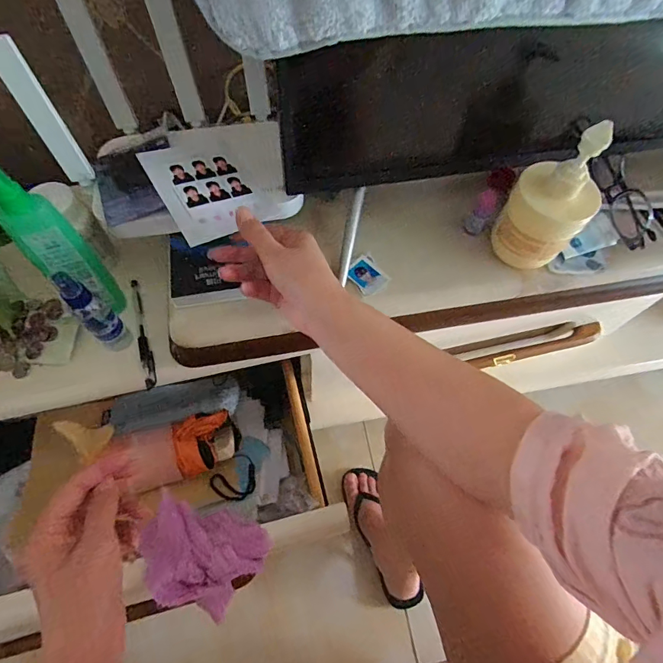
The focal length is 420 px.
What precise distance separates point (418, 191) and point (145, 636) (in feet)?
2.67

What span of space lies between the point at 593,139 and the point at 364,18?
21.3 centimetres

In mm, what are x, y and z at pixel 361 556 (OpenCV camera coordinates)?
(54, 410, 758)

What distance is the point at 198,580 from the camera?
40.9 cm

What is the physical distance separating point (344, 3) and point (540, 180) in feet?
0.78

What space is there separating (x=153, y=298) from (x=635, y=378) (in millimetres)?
983

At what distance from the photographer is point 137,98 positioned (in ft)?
1.65

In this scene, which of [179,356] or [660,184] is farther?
[660,184]

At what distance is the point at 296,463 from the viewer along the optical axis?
57.4cm

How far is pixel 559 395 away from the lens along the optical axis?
1040mm

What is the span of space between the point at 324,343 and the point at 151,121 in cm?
39.3

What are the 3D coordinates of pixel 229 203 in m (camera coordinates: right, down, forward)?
(-0.104, -0.130, 0.423)

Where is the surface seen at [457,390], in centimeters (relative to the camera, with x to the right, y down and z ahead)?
(10.2, 4.8, 33.8)

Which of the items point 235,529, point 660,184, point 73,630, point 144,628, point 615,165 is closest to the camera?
point 73,630

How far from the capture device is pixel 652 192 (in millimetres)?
543

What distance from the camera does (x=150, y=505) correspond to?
0.43m

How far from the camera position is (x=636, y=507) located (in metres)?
0.24

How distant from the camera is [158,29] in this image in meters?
0.39

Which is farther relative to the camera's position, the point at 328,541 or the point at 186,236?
the point at 328,541

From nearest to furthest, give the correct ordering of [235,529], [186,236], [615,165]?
[186,236], [235,529], [615,165]

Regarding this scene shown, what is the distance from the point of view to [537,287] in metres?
0.47

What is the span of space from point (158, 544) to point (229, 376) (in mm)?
247

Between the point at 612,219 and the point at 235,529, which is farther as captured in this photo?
the point at 612,219
